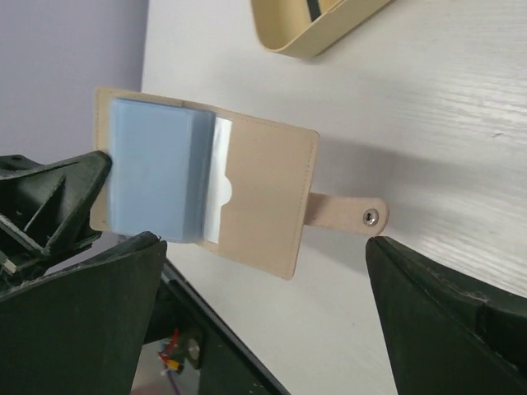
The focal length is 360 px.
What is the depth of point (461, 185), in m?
0.237
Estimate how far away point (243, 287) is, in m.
0.440
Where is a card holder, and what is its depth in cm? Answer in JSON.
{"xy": [273, 205], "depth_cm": 22.0}
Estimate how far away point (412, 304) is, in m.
0.103
